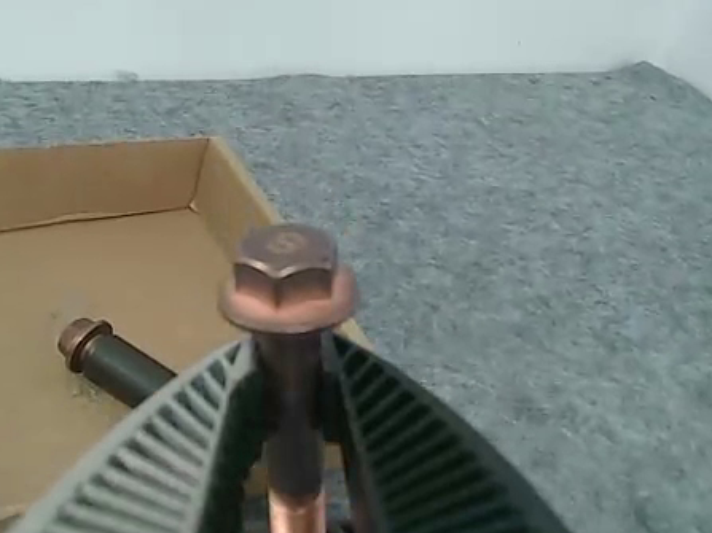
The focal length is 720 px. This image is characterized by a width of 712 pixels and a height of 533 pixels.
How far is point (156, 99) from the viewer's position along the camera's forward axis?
0.474 metres

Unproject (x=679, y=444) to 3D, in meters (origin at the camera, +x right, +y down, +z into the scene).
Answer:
(0.156, 0.086, 0.346)

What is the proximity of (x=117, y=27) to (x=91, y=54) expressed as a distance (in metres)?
0.024

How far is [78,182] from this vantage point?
0.340 metres

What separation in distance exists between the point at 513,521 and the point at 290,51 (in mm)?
481

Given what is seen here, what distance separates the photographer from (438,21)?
56.3cm

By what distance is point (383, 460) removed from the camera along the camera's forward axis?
3.76 inches

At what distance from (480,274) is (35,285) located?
233mm

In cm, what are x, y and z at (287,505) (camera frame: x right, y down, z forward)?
(-1.3, 4.5, 13.5)

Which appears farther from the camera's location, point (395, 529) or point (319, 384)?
point (319, 384)

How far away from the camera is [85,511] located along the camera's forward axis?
86mm

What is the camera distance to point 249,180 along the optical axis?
347 millimetres

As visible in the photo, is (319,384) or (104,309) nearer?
(319,384)

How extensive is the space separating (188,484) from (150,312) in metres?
0.248

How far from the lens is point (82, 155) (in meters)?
0.331

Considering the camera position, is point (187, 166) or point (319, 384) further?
point (187, 166)

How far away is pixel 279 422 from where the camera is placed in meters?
0.124
